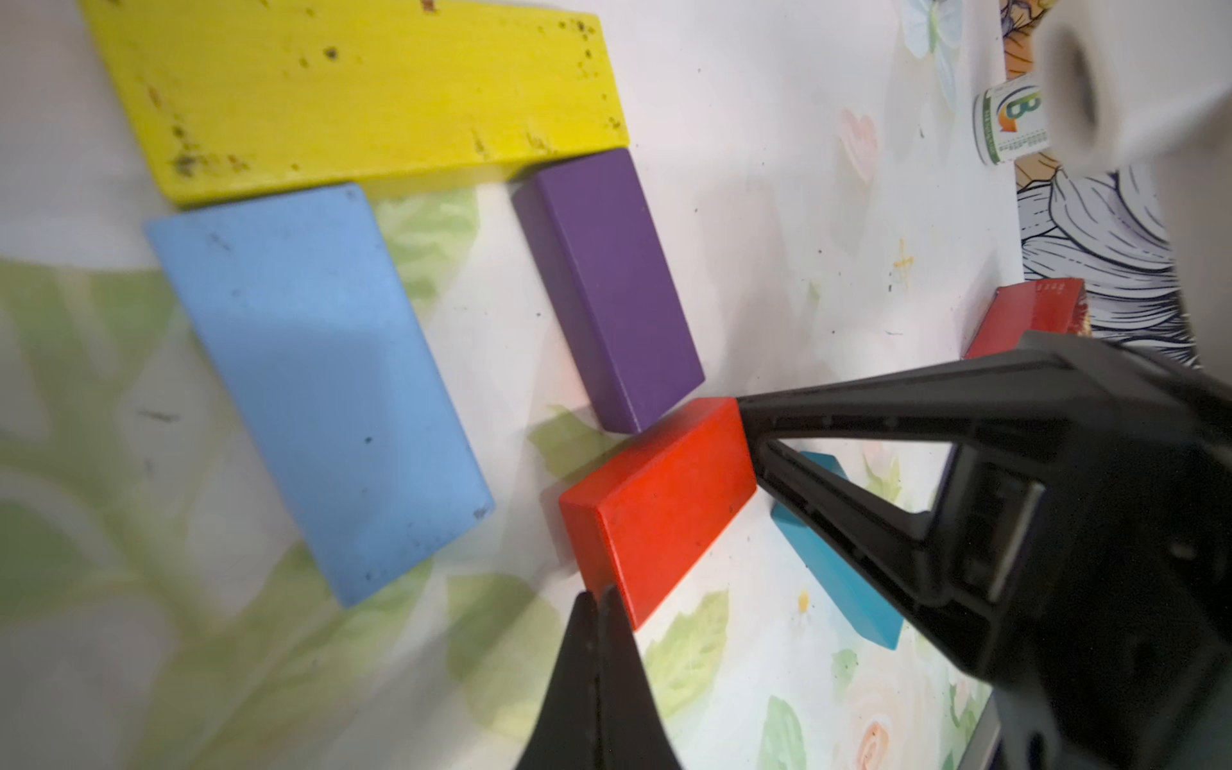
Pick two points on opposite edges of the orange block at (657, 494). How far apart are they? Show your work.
Real span ≈ 6.3 cm
Edges: (584, 580), (736, 403)
Apparent span = √((736 − 584)² + (580 − 403)²) = 233 px
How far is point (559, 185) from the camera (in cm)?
9.7
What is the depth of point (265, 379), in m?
0.066
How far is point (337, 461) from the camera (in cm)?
7.2
